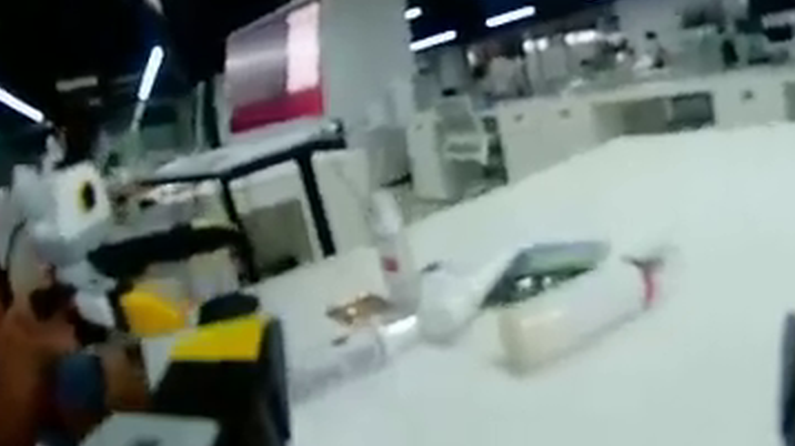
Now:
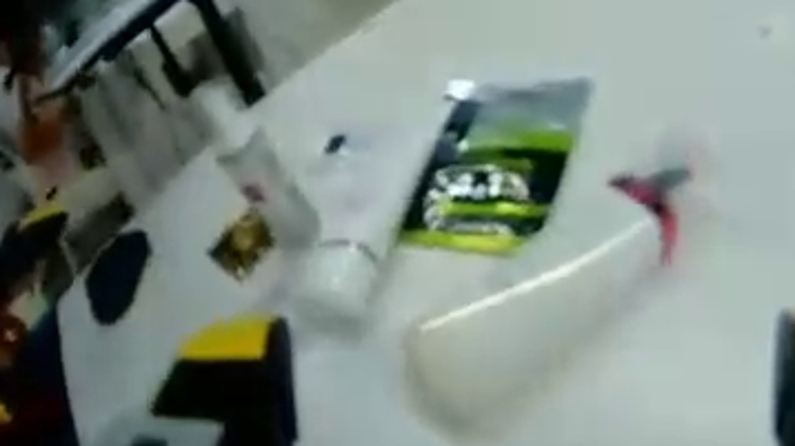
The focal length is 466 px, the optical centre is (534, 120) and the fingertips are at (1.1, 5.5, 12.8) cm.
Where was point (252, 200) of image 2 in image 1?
[386, 270]
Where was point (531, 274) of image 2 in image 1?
[577, 288]
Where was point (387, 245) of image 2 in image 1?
[477, 303]
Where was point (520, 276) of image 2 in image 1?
[571, 289]
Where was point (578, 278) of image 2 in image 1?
[596, 292]
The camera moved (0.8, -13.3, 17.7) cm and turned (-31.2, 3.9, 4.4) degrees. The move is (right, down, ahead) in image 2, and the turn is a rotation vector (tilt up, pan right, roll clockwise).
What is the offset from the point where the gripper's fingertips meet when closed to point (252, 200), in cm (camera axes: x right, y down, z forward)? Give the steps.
Same point in image 1: (386, 270)
Lens distortion: noticeable, but triangulation still works here
Corrected for the turn = (386, 270) rotated by (31.2, -3.9, -4.4) degrees = (357, 22)
Disparity in y = 22 − 200 = -178 px
Pixels from centre = 22 − 120 = -98 px
Depth = (focal length × move down − pixels from centre × move ahead) / disparity = (466 × (-13.3) − (-98) × 17.7) / (-178) = (-6197.8 − (-1734.6)) / (-178) = -4463.2 / (-178) = 25.1 cm
Right of the camera ≈ -17.7 cm
Down from the camera ≈ 5.1 cm
From the fingertips = (right, down, depth) − fingertips = (-17.7, 5.1, 25.1) − (1.1, 5.5, 12.8) = (-18.8, -0.4, 12.3) cm
If I closed now, would that point be between the fingertips? no
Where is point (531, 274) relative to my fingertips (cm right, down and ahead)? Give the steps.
Same point in image 1: (577, 288)
Lens distortion: small
Corrected for the turn = (577, 288) rotated by (31.2, -3.9, -4.4) degrees = (546, 24)
Disparity in y = 24 − 274 = -250 px
Pixels from centre = 24 − 120 = -96 px
Depth = (focal length × move down − pixels from centre × move ahead) / disparity = (466 × (-13.3) − (-96) × 17.7) / (-250) = (-6197.8 − (-1699.2)) / (-250) = -4498.6 / (-250) = 18.0 cm
Right of the camera ≈ -0.1 cm
Down from the camera ≈ 6.2 cm
From the fingertips = (right, down, depth) − fingertips = (-0.1, 6.2, 18.0) − (1.1, 5.5, 12.8) = (-1.2, 0.7, 5.2) cm
If I closed now, would that point be between the fingertips? no
